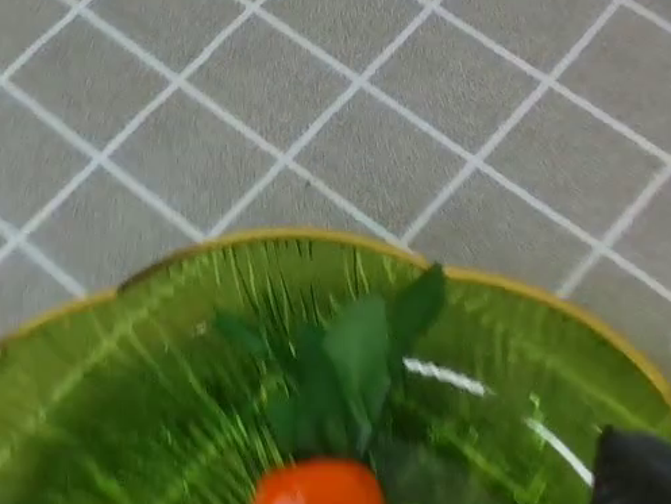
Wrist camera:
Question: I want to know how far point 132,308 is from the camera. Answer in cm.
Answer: 35.8 cm

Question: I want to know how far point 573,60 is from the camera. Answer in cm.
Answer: 43.2 cm

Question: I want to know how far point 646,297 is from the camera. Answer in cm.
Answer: 39.8 cm

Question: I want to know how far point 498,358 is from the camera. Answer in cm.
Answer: 35.8 cm

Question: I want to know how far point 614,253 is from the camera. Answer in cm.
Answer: 40.4 cm

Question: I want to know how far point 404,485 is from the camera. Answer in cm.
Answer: 36.0 cm

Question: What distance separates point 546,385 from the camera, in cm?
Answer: 35.5 cm

